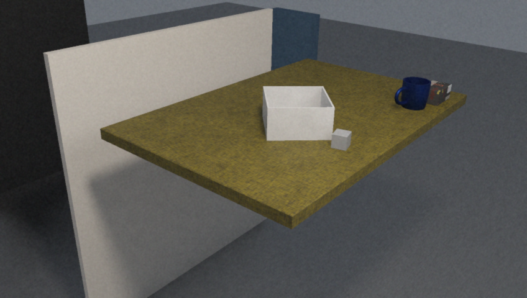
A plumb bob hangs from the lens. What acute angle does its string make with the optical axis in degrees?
64°.

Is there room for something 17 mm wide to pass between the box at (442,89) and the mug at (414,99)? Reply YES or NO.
NO.

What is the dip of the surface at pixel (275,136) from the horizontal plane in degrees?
90°.

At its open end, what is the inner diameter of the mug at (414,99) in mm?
64 mm.

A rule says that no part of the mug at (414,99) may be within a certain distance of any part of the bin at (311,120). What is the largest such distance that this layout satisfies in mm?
197 mm.

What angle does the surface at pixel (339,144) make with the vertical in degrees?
0°.

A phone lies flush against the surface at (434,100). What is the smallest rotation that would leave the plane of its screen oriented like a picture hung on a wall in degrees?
0°.

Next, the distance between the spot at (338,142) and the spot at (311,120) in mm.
80 mm.

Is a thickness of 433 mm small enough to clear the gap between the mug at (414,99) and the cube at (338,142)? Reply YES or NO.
NO.

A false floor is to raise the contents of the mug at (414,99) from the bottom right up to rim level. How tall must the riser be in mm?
63 mm.

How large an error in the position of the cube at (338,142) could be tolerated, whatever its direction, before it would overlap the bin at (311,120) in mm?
14 mm.

